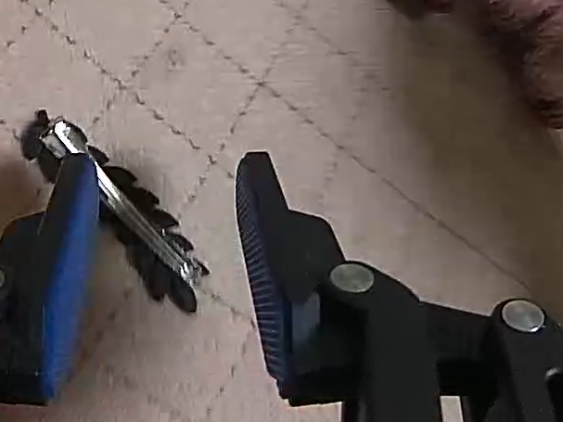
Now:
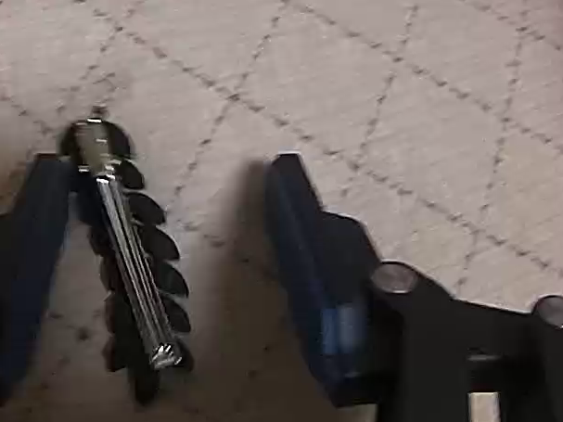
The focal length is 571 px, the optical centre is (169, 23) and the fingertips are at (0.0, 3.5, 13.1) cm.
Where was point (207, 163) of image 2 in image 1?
[242, 129]
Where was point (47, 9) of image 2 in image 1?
out of view
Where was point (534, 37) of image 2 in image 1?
[462, 80]
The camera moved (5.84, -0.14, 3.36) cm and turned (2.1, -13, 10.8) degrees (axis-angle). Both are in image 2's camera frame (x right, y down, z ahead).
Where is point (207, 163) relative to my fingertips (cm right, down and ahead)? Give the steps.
Match in image 1: (242, 129)
Lens distortion: small
Without the rotation = (242, 129) rotated by (-2.1, 13, -10.8) degrees = (403, 129)
Disparity in x = 403 - 207 = 196 px
Pixels from centre = 403 - 169 = 234 px
Depth = (focal length · move right - pixels from centre · move ahead) / disparity = (571 · 5.84 - 234 · 3.36) / 196 = (3334.64 - 786.24) / 196 = 2548.4 / 196 = 13.0 cm
Right of the camera = (x - centre x) · depth / focal length = (207 - 169) · 13.0 / 571 = 0.9 cm
Down from the camera = (y - centre y) · depth / focal length = (163 - 23) · 13.0 / 571 = 3.2 cm
Offset = (right, down, depth) - fingertips = (0.9, 3.2, 13.0) - (0.0, 3.5, 13.1) = (0.9, -0.3, -0.1) cm
If I closed now, would that point be between the fingertips? yes
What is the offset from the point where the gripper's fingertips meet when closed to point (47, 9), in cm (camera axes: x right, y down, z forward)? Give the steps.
Match in image 1: out of view, so can't triangulate
Estimated depth ≈ 15.3 cm
Right of the camera = (x - centre x) · depth / focal length = (47 - 169) · 15.3 / 571 = -3.3 cm
Down from the camera = (y - centre y) · depth / focal length = (9 - 23) · 15.3 / 571 = -0.4 cm
Offset = (right, down, depth) - fingertips = (-3.3, -0.4, 15.3) - (0.0, 3.5, 13.1) = (-3.3, -3.9, 2.2) cm
If I closed now, would that point be between the fingertips? no
